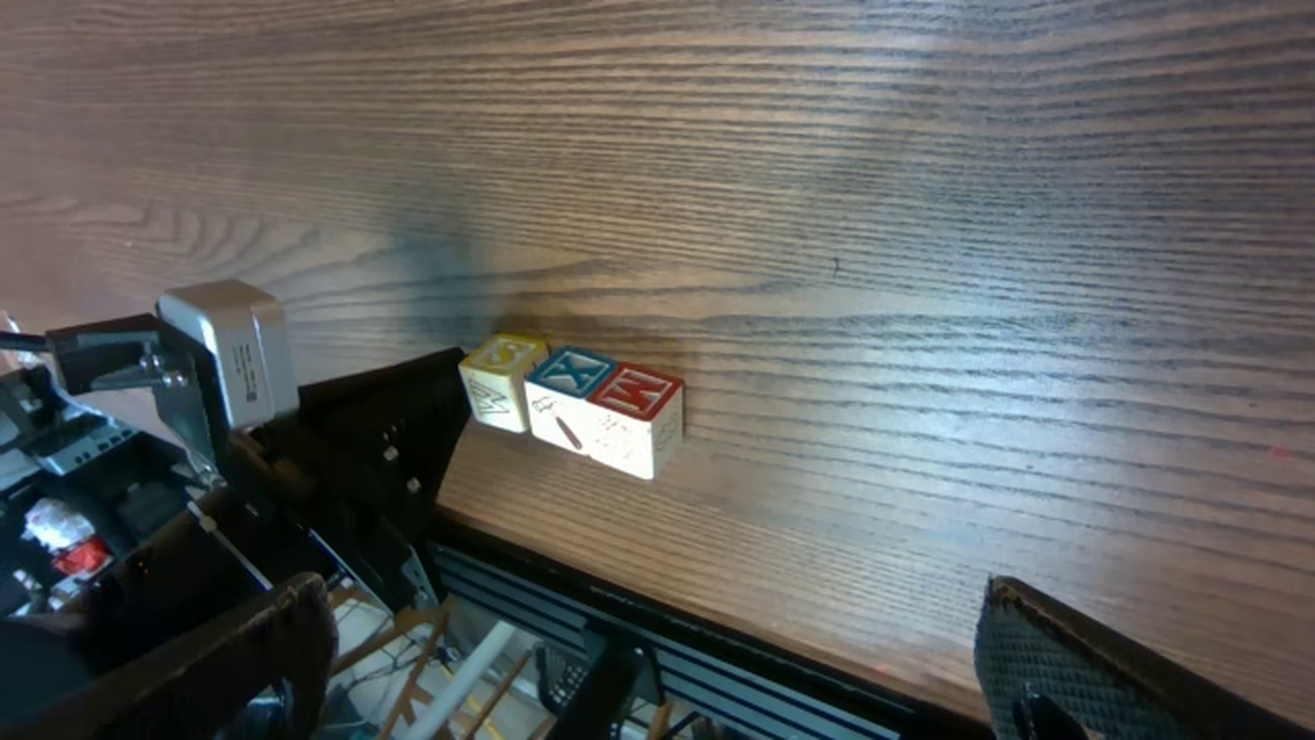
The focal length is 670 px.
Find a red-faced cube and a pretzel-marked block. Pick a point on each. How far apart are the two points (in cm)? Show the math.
Red-faced cube: pixel (637, 401), depth ~ 25.8 cm
Pretzel-marked block: pixel (508, 356), depth ~ 29.1 cm
Offset across the image ~ 6.0 cm
Depth offset = 29.1 - 25.8 = 3.3 cm
Distance = sqrt(offset across the image**2 + depth offset**2) = sqrt(6.0**2 + 3.3**2) = 6.8 cm
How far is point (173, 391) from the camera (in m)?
0.217
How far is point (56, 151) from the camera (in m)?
0.454
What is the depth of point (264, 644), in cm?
7.9
